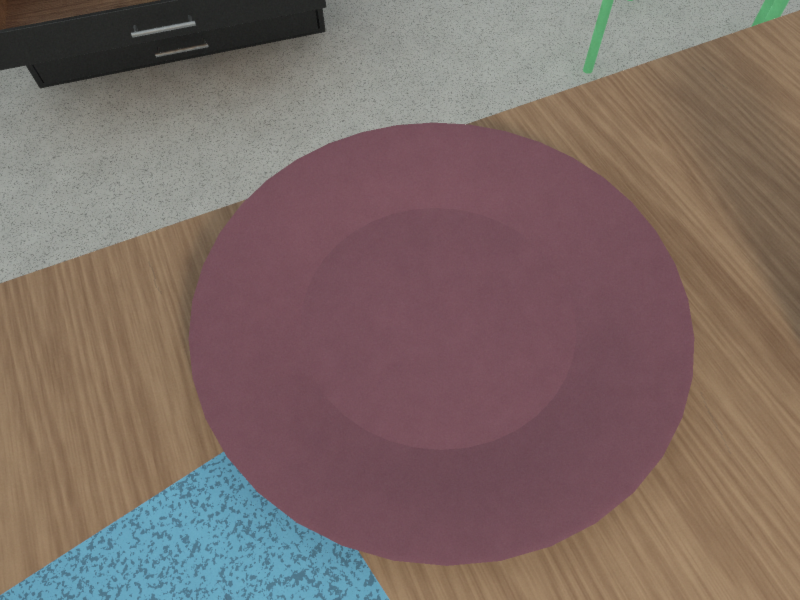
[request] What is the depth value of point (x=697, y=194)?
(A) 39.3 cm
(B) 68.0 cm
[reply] (A)
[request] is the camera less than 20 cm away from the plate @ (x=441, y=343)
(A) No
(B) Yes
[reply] (A)
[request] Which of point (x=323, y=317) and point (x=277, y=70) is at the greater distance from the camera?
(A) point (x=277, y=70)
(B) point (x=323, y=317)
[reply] (A)
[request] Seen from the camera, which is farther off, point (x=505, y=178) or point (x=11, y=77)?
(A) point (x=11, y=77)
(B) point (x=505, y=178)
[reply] (A)
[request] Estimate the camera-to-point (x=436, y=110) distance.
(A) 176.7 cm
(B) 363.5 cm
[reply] (A)
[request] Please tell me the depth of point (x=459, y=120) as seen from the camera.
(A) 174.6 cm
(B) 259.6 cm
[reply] (A)
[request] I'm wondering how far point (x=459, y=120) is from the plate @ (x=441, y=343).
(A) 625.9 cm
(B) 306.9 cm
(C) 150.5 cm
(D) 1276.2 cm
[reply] (C)
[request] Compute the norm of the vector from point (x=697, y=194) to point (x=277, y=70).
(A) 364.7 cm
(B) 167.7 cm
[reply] (B)
